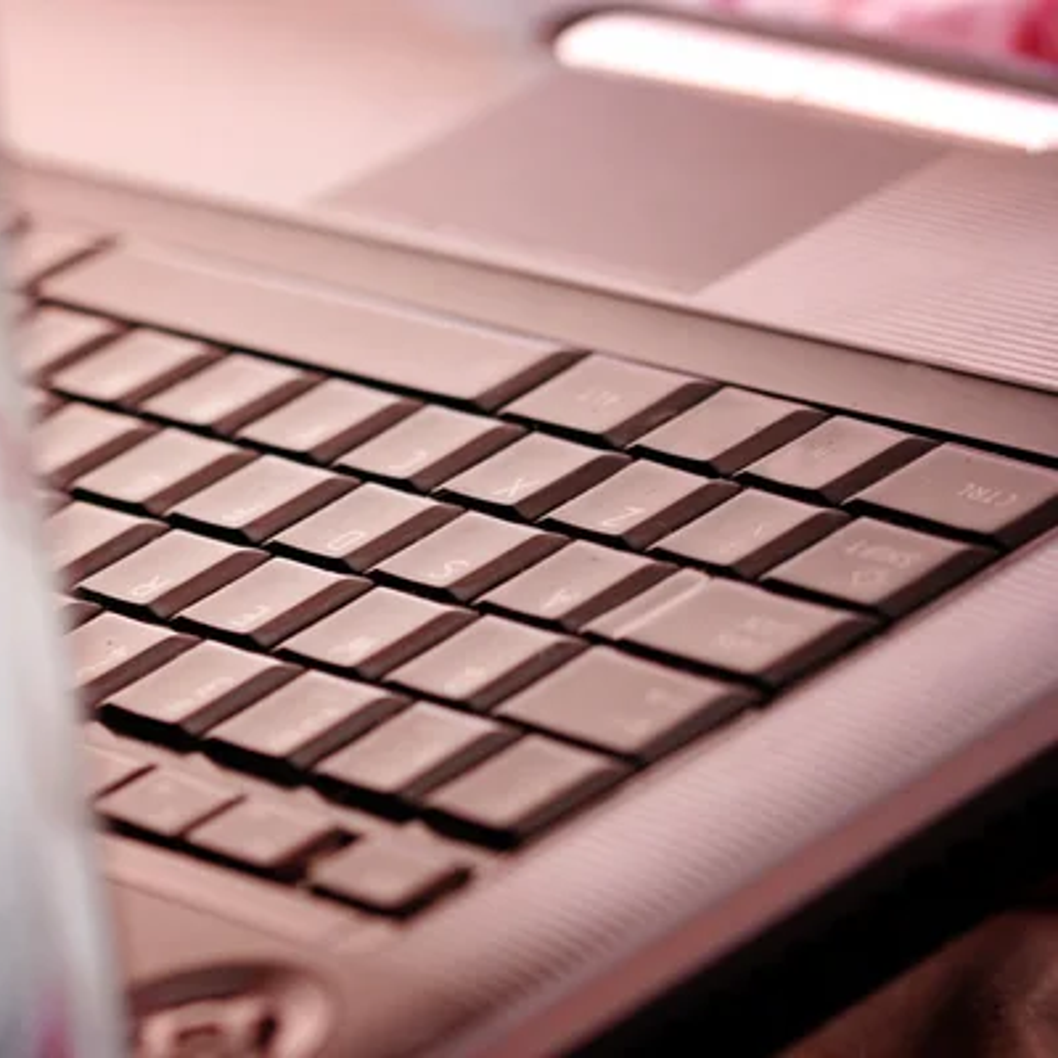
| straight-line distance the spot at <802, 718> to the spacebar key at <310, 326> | 124 millimeters |
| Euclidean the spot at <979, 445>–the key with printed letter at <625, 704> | 74 millimeters |
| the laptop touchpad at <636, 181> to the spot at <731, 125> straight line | 22 millimeters |
